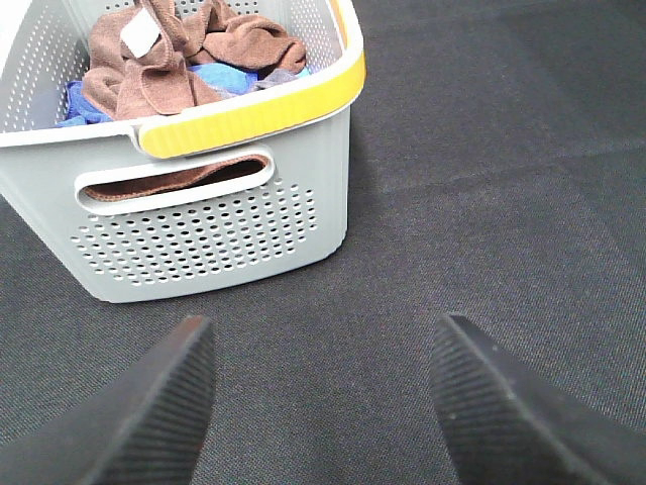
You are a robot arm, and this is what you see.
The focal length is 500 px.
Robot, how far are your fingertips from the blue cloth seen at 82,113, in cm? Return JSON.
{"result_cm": 43.7}
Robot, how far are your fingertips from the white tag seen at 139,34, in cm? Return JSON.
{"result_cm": 38.6}
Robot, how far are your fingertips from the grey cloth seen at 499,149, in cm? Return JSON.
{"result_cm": 43.6}
